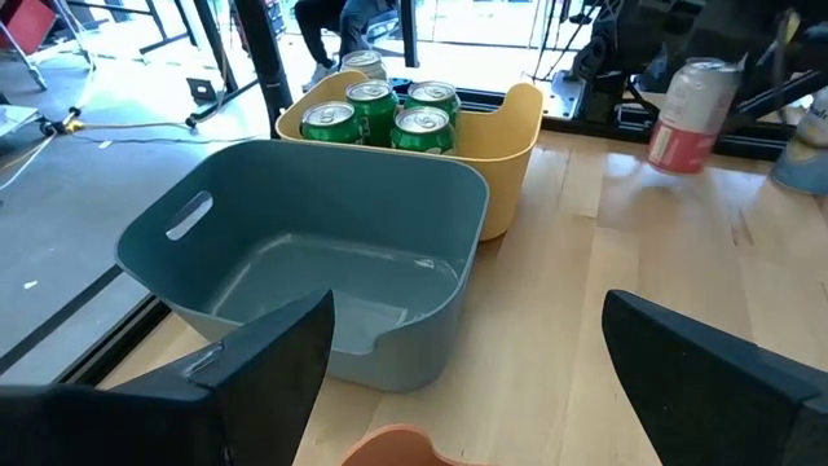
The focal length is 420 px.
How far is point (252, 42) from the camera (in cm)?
206.1
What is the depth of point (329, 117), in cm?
44.0
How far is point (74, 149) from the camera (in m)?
2.622
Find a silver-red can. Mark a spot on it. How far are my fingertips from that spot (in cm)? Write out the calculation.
Where the fingertips would meet: pixel (456, 310), depth ≈ 11.0 cm
Silver-red can: pixel (686, 115), depth ≈ 46.4 cm
Forward = object depth - fingertip depth = 46.4 - 11.0 = 35.4 cm
Right of the fingertips ≈ 29.0 cm
Down from the fingertips ≈ -15.5 cm
Straight-line distance = sqrt(forward^2 + right^2 + down^2) = sqrt(35.4^2 + 29.0^2 + (-15.5)^2) = 48.3 cm
